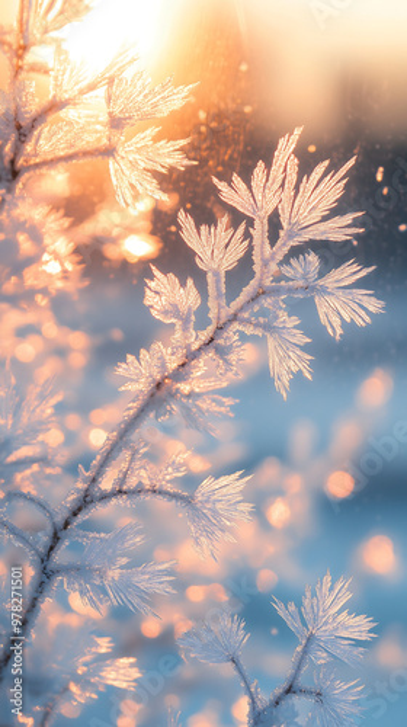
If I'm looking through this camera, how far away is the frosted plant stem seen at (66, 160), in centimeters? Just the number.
17.1
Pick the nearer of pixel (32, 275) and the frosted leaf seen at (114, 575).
frosted leaf seen at (114, 575)
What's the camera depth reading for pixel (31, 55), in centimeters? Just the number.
16.5
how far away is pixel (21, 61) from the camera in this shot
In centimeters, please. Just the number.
16.4
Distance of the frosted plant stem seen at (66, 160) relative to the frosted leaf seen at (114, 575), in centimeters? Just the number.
9.1
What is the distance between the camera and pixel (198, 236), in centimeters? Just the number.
16.7
